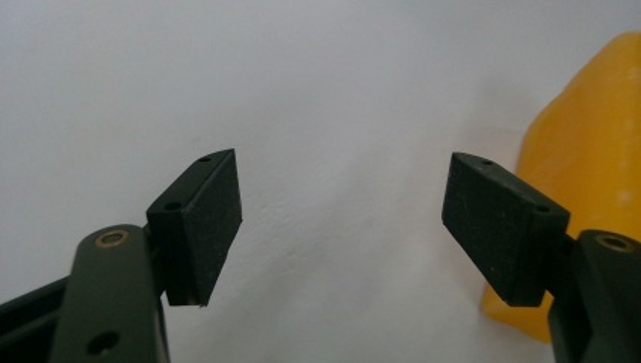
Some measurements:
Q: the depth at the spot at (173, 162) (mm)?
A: I'd say 170 mm.
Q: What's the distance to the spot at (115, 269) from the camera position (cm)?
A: 6.2 cm.
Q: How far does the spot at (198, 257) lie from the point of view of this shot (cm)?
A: Close to 7.7 cm.
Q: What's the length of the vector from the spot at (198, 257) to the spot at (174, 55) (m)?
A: About 0.171 m, straight-line.
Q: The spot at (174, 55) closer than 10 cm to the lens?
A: No
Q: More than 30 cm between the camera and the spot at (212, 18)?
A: No
